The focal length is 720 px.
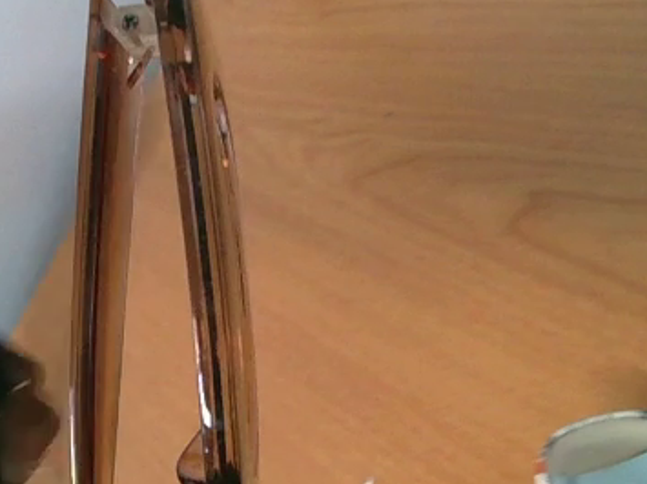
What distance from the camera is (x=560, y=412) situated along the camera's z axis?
283mm

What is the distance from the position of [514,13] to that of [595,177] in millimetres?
116

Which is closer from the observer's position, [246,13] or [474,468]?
[474,468]

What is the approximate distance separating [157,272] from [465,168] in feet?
0.79

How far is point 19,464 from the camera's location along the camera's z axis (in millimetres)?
147

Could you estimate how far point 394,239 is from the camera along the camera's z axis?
0.38m

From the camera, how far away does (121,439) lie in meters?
0.45

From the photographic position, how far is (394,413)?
1.077 ft

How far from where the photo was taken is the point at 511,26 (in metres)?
0.39

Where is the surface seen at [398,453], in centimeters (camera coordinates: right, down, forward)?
(3.3, 9.4, 31.7)

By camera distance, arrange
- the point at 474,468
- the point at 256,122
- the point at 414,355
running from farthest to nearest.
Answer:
the point at 256,122, the point at 414,355, the point at 474,468

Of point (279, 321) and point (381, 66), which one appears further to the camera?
point (381, 66)

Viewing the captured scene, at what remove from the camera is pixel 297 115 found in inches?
18.80

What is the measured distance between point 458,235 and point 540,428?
103 mm

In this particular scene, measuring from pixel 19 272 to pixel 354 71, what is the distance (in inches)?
16.63

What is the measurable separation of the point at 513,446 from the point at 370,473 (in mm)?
67

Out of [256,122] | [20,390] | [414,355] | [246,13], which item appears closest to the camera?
[20,390]

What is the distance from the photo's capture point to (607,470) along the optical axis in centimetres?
24.1

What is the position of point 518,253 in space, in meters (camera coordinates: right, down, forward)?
(0.084, 0.006, 0.326)

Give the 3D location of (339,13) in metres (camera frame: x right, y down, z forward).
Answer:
(0.009, -0.153, 0.497)

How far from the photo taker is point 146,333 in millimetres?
484

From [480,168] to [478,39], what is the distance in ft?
0.27

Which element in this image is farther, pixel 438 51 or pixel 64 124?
pixel 64 124
